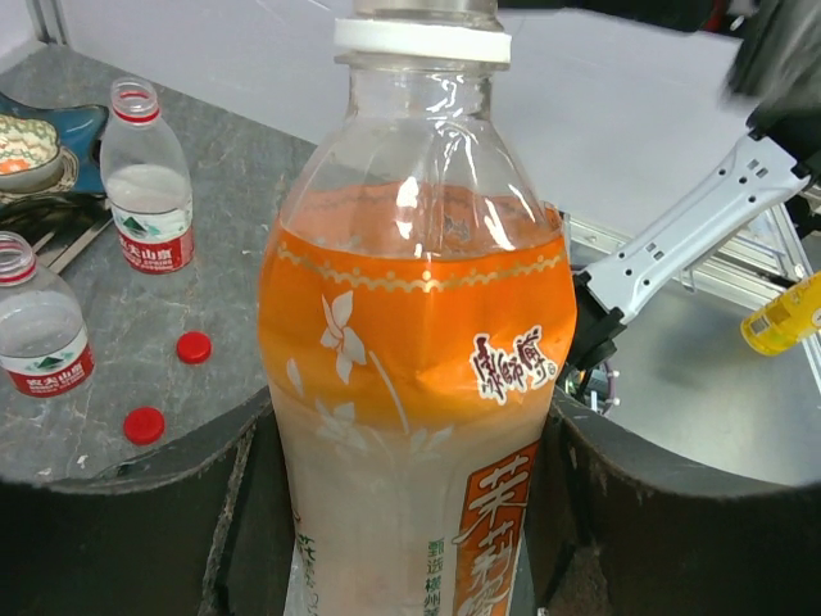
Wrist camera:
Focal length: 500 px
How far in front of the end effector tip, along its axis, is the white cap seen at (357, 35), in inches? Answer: 0.3
